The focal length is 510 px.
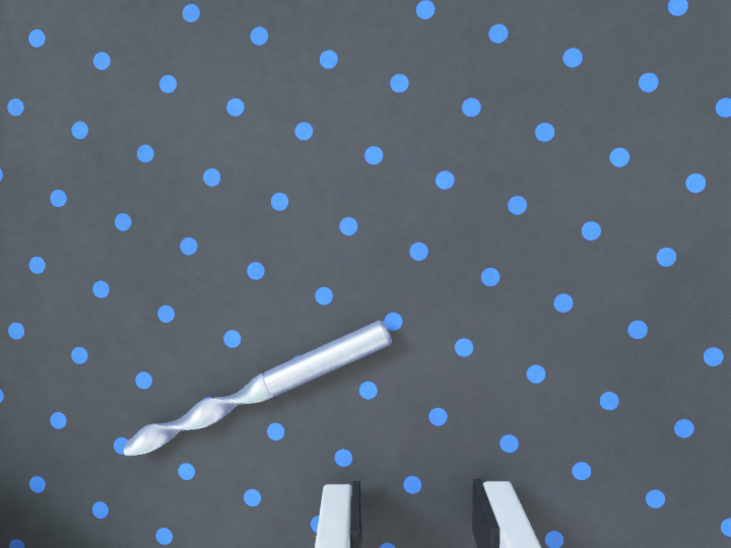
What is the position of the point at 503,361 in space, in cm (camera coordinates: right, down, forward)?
(3.2, 2.1, 12.0)

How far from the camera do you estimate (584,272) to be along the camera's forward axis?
4.65 inches

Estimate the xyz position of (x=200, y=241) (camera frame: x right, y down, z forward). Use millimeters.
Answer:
(-40, -8, 125)

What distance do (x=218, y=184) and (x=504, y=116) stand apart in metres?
0.070

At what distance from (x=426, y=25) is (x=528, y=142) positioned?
0.118 feet

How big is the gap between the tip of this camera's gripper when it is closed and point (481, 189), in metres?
0.076

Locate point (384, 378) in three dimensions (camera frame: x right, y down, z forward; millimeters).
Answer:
(5, 25, 123)

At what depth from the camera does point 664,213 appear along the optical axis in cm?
11.6

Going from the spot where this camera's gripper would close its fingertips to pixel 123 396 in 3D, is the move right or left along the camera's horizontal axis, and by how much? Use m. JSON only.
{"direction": "left", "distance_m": 0.073}

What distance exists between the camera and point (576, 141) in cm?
11.7

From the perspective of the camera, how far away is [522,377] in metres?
0.120

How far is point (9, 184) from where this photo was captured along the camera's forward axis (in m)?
0.129

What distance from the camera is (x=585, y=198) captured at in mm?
118

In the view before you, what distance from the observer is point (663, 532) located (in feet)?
0.390

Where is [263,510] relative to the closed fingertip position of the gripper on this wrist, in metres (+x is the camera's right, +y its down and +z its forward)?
(-0.037, 0.004, 0.006)

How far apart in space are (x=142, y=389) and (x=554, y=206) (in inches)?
4.30

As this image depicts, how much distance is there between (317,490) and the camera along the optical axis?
12.5 centimetres

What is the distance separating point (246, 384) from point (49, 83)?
0.292ft

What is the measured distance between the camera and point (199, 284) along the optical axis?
12.6 cm

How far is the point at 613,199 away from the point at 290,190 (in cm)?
7.5

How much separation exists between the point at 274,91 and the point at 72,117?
0.051 m
